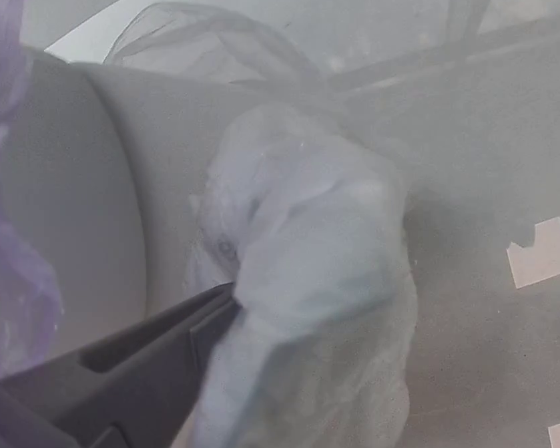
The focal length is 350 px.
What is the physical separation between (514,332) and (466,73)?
0.124m

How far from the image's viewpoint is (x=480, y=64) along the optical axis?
4.97 inches

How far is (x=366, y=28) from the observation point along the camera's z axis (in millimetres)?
147

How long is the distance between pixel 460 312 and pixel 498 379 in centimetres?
4.1

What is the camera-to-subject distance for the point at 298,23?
16.3 cm

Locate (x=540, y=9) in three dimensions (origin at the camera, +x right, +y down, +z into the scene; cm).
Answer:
(11.4, -9.5, 10.5)

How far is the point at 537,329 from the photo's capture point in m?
0.132

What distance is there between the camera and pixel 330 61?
16.2 centimetres

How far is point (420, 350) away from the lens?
0.154 m

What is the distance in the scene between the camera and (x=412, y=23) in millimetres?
136

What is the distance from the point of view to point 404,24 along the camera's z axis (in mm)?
138

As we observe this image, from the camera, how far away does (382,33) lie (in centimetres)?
14.4

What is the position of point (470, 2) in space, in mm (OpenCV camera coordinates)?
(83, -101, 121)

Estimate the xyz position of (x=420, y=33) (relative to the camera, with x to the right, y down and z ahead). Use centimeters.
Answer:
(6.2, -8.8, 13.6)
